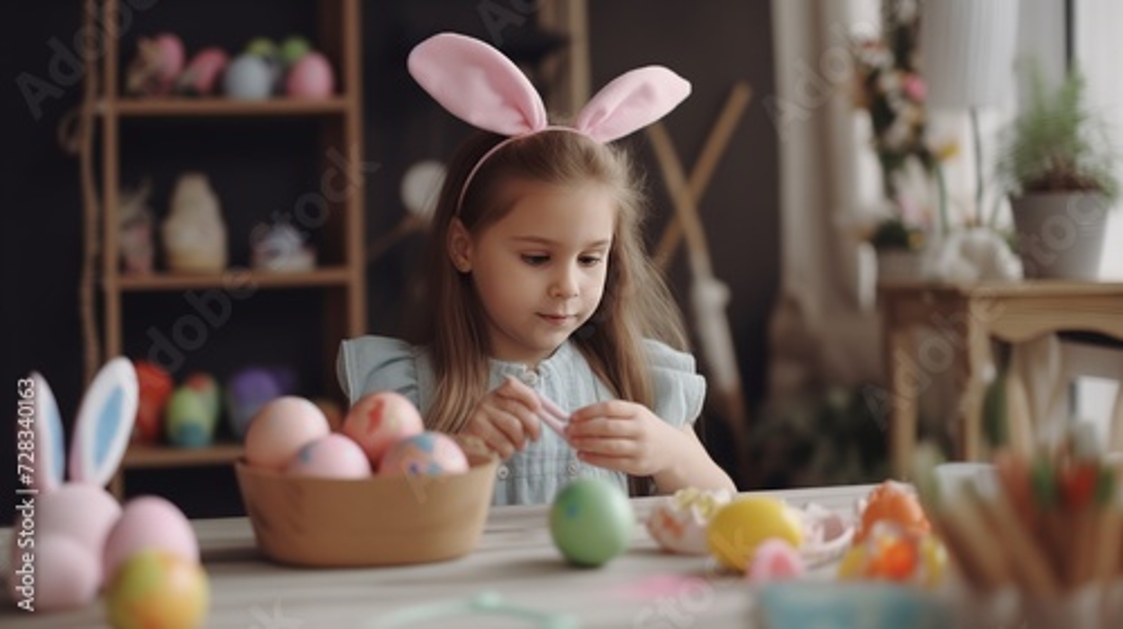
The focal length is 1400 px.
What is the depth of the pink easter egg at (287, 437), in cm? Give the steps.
Edges: (246, 460), (316, 405)
Physical size ≈ 6.1 cm
Size in pixels = √((316 − 246)² + (460 − 405)²) = 89 px
Depth = focal length × physical size / size in pixels = 1400 × 6.1 / 89 = 96.0 cm
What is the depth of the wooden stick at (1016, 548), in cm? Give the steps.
Edges: (979, 485), (1036, 596)
Physical size ≈ 5.7 cm
Size in pixels = √((1036 − 979)² + (596 − 485)²) = 125 px
Depth = focal length × physical size / size in pixels = 1400 × 5.7 / 125 = 63.8 cm
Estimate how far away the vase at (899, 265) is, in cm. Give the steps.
Edges: (877, 265), (921, 265)
Physical size ≈ 10.3 cm
Size in pixels = 921 − 877 = 44 px
Depth = focal length × physical size / size in pixels = 1400 × 10.3 / 44 = 327.7 cm
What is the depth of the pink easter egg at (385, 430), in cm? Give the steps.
Edges: (356, 443), (410, 400)
Physical size ≈ 4.8 cm
Size in pixels = √((410 − 356)² + (443 − 400)²) = 69 px
Depth = focal length × physical size / size in pixels = 1400 × 4.8 / 69 = 97.4 cm
